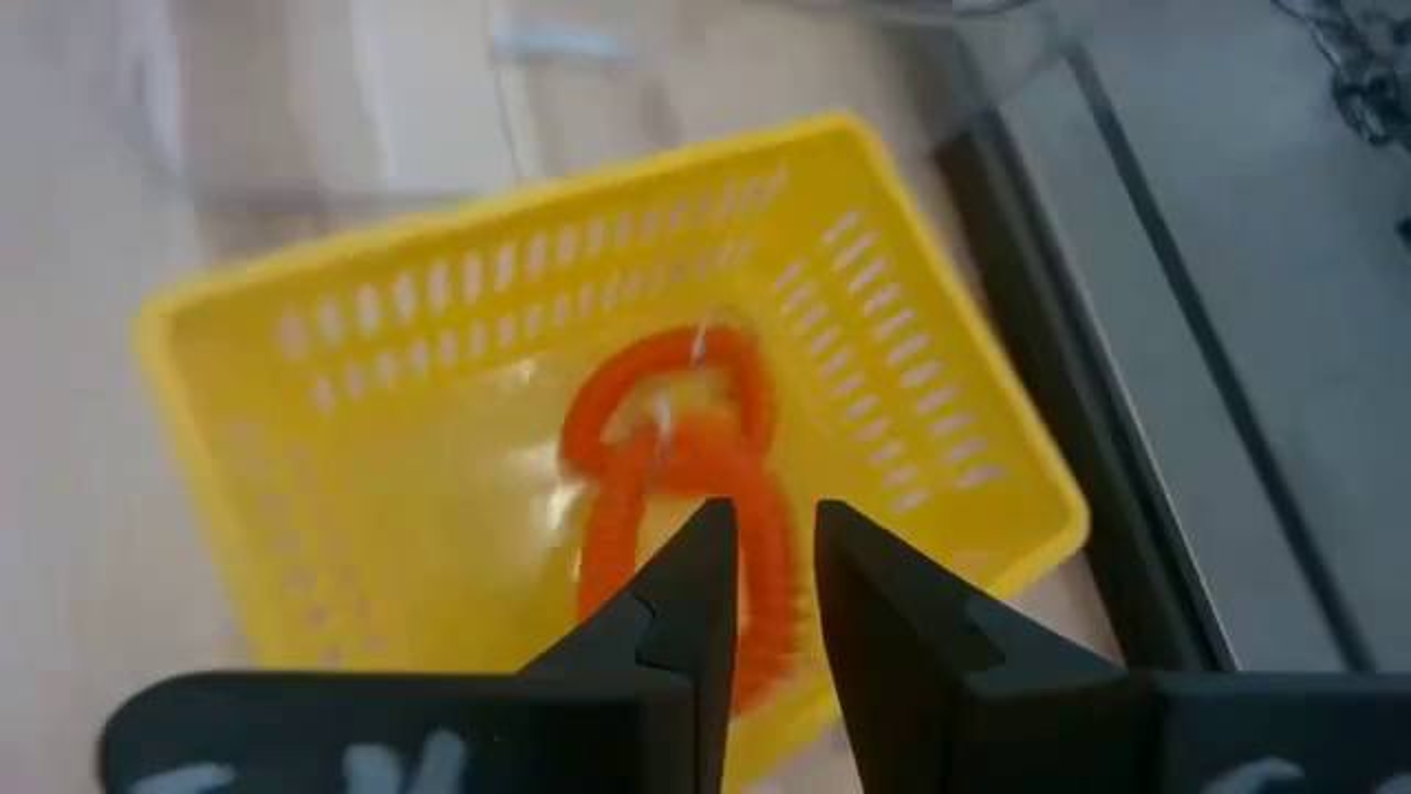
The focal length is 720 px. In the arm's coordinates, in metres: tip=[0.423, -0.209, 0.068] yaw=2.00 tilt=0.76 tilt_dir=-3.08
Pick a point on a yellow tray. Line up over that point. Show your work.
Yellow tray: at (334, 356)
Where the gripper would land: (653, 571)
Offset right in the picture ≈ -0.073 m
Offset up in the picture ≈ 0.037 m
Picture right, in the arm's axes = (cos(yaw), sin(yaw)) = (cos(2.00), sin(2.00)) = (-0.416, 0.909)
Picture up, in the arm's axes = (-sin(yaw), cos(yaw)) = (-0.909, -0.416)
Move = offset right × picture right + offset up × picture up = -0.073 × (-0.416, 0.909) + 0.037 × (-0.909, -0.416) = (-0.003, -0.082) m
Target = tip + move = (0.423, -0.209) + (-0.003, -0.082) = (0.420, -0.291) m
Distance to move = √((-0.003)² + (-0.082)²) = 0.082 m
Already lined up (within 0.02 m)? 0.082 ≥ 0.02, so no
